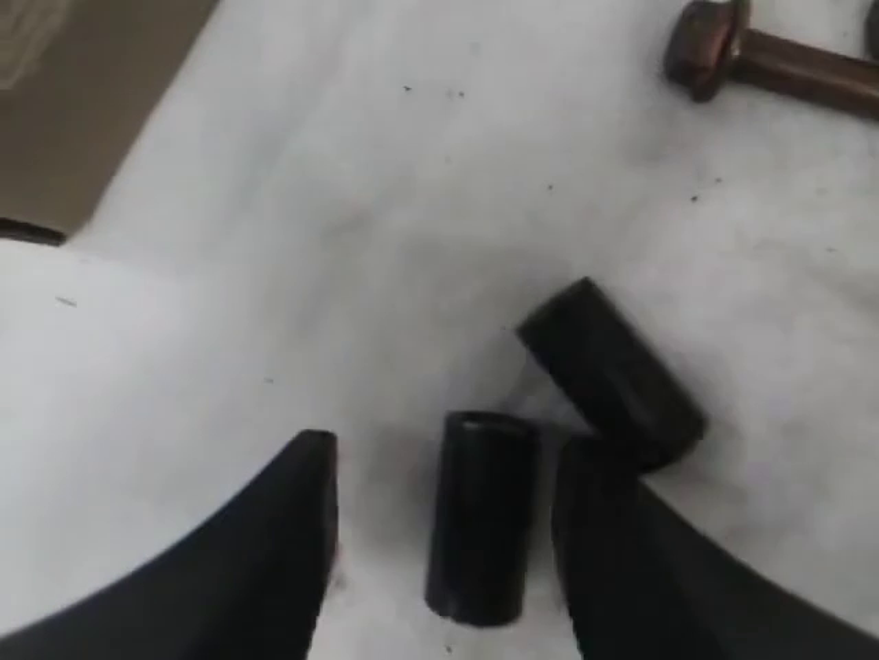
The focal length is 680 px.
the loose sleeve max extent (centimetres)	4
width of the loose sleeve in scene (centimetres)	2
